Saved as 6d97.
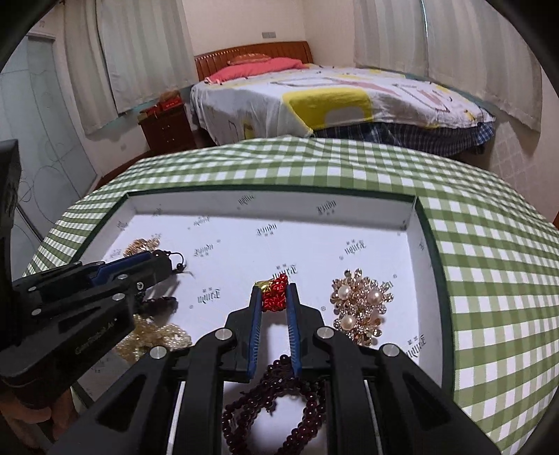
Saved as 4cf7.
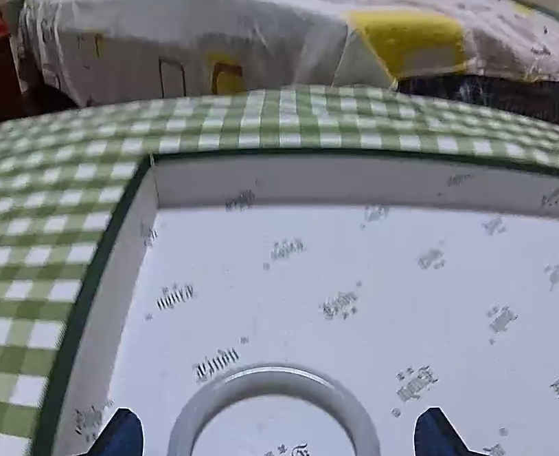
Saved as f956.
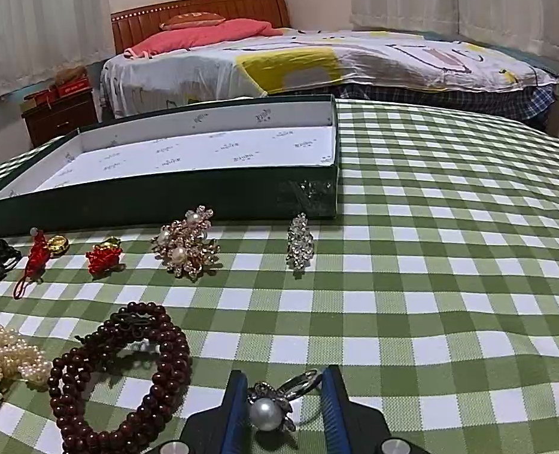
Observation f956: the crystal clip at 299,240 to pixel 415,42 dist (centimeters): 139.8
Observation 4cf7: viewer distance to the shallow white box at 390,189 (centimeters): 23.8
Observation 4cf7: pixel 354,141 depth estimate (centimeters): 29.9
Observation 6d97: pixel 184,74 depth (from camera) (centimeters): 155.1
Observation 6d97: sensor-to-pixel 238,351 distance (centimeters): 6.8
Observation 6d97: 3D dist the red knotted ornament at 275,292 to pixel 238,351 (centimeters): 5.7
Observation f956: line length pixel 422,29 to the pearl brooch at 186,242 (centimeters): 198.5
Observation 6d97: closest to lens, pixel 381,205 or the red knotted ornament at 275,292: red knotted ornament at 275,292
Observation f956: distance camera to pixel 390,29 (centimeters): 183.8
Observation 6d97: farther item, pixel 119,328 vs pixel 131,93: pixel 131,93
